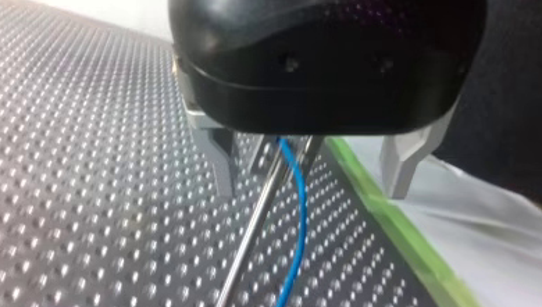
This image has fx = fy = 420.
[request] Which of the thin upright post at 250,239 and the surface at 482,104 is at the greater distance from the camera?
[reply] The surface at 482,104.
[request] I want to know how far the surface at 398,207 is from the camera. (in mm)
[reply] 493 mm.
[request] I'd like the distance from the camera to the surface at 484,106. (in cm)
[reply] 77.9 cm.
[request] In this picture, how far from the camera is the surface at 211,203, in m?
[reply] 0.363 m.
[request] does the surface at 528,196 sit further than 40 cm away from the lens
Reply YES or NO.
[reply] YES.
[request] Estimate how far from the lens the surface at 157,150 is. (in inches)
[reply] 16.2 in.
